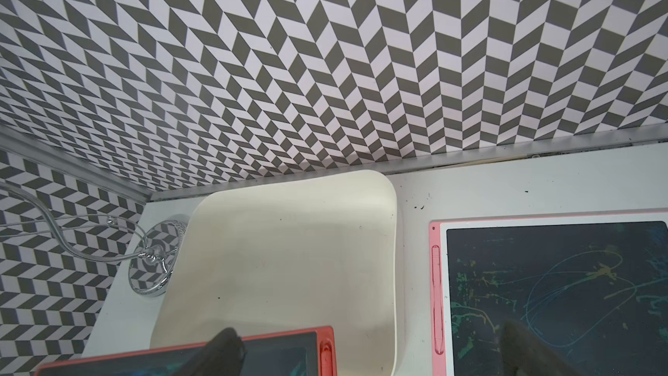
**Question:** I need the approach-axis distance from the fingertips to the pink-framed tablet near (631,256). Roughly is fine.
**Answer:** Around 17 centimetres to go.

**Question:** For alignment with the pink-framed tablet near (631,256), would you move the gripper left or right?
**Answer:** My answer: right.

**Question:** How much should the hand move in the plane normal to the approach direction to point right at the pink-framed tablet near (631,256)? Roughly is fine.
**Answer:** It's 32 centimetres to the right and 10 centimetres down in the gripper's frame.

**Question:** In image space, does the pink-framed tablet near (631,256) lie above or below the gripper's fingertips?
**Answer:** The pink-framed tablet near (631,256) appears above the gripper's fingertips in the shot.

